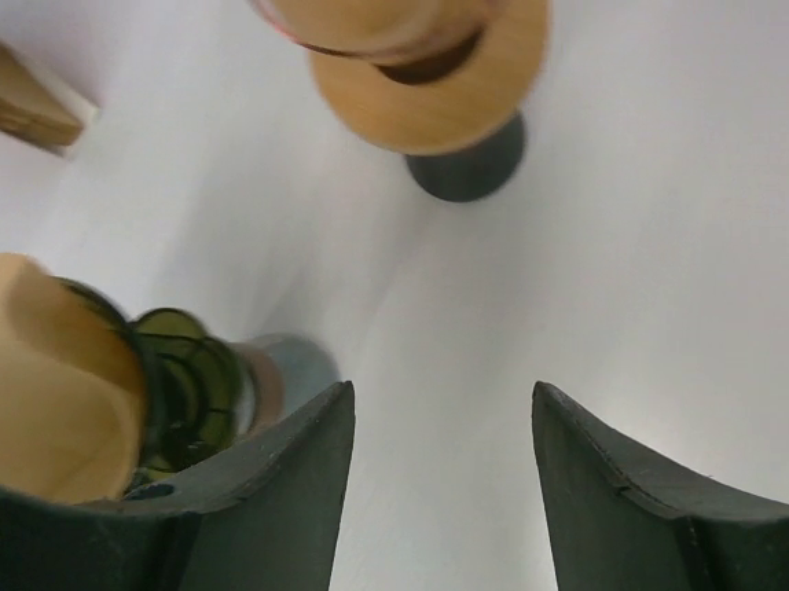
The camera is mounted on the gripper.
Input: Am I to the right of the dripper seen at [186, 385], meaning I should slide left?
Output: yes
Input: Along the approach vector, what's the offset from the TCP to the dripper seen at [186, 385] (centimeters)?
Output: Roughly 6.1 cm.
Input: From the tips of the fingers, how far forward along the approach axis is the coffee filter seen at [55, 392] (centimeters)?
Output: 2.2 cm forward.
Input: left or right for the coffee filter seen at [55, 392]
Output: The answer is left.
